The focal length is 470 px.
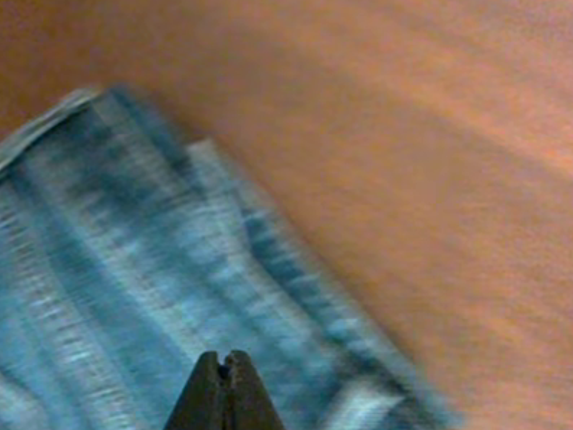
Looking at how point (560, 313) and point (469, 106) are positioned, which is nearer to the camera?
point (560, 313)

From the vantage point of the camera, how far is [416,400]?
0.237 meters

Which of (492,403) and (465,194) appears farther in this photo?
(465,194)

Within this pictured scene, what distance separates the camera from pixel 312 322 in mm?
243

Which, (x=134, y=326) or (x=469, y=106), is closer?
(x=134, y=326)

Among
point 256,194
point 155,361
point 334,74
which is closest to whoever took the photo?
point 155,361

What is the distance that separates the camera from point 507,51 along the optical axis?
0.972 feet

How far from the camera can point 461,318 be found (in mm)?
249

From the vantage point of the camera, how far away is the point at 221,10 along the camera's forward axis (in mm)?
296

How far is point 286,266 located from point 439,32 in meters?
0.174

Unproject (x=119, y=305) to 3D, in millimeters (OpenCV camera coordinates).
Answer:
(-88, 47, 238)

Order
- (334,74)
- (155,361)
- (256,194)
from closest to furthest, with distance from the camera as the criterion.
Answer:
(155,361), (256,194), (334,74)

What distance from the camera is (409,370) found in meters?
0.240

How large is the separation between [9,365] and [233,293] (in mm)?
121

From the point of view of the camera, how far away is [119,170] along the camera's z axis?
0.849 ft

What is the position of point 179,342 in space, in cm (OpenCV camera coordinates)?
(-5.5, 6.5, 23.5)

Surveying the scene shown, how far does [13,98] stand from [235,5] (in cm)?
15.2

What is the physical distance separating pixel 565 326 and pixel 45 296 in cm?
26.6

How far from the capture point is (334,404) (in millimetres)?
233

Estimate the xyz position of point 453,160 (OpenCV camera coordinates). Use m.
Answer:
(0.092, -0.030, 0.274)

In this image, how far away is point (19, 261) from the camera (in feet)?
0.784

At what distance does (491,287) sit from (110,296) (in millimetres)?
198

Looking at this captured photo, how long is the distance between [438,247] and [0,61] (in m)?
0.287
